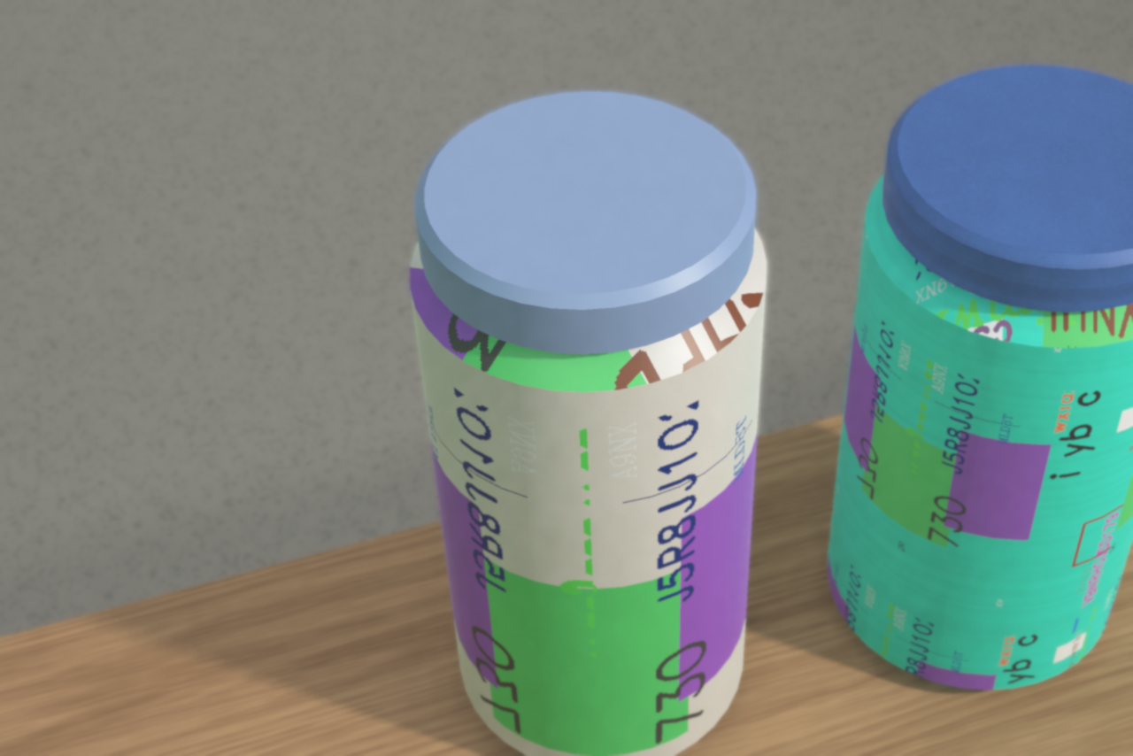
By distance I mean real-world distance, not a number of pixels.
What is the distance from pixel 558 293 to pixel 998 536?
0.13 meters

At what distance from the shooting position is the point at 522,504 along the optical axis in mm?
346

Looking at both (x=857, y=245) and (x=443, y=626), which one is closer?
(x=443, y=626)

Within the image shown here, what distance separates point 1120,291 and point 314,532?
1.39 m

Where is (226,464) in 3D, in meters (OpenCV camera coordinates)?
(-0.341, 0.086, 1.733)

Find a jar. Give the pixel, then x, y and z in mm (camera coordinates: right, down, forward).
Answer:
(991, 381), at (86, 1, 351)

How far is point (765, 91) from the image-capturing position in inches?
84.53

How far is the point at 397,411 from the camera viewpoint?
177.7 cm

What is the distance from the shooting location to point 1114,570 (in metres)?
0.41

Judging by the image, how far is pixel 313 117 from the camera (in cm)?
214.3

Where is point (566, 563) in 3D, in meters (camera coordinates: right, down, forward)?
(0.000, 0.038, 0.355)

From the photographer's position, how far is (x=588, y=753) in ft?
1.32

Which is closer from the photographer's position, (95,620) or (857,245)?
(95,620)

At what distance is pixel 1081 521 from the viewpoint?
380mm

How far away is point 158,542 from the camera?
5.460 ft

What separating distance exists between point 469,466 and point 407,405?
1.44 metres

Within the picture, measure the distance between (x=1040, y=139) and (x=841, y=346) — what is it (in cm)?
147.9

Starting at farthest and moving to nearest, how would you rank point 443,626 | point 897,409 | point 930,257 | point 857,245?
point 857,245
point 443,626
point 897,409
point 930,257
